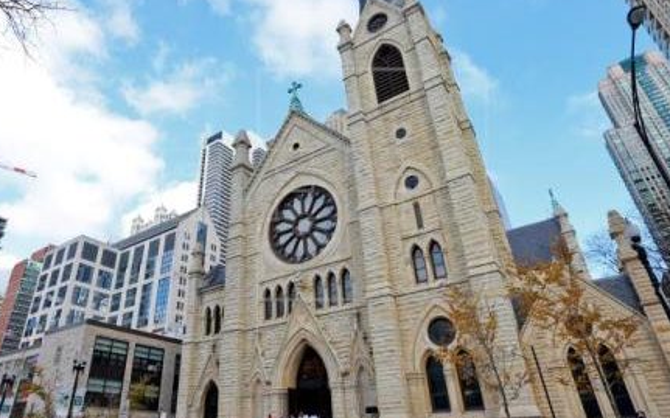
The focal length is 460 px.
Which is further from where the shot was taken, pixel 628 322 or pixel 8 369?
pixel 8 369

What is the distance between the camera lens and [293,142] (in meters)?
28.7

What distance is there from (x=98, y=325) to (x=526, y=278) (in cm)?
3039

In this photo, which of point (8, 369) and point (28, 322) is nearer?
point (8, 369)

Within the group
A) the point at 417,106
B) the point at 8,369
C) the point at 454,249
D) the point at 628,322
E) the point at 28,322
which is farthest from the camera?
the point at 28,322

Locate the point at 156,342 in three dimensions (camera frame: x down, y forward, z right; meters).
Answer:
(11.40, 38.69, -15.37)

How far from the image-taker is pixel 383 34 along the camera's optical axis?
27.8 metres

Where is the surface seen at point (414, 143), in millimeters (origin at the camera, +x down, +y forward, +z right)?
(-3439, 24123, 4048)

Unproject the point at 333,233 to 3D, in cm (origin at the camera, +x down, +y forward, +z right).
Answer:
(129, 2483, -14)

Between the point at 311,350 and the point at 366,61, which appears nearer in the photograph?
the point at 311,350

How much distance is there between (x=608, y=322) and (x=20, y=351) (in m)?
46.3

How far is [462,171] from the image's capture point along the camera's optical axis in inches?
839

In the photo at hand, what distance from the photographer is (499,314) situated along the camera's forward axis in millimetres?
18184

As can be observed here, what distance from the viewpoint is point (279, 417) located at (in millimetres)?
21648

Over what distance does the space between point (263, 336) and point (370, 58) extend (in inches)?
682

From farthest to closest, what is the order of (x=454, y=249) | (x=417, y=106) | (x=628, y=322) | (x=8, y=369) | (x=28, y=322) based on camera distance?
(x=28, y=322), (x=8, y=369), (x=417, y=106), (x=454, y=249), (x=628, y=322)

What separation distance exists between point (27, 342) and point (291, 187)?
71578mm

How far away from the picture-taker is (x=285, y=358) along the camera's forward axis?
2267 centimetres

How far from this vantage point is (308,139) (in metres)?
28.1

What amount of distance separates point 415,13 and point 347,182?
10557 millimetres

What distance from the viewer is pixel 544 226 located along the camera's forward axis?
93.2ft

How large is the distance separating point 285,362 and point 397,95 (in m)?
15.4

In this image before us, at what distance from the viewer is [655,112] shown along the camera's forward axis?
72.4 metres
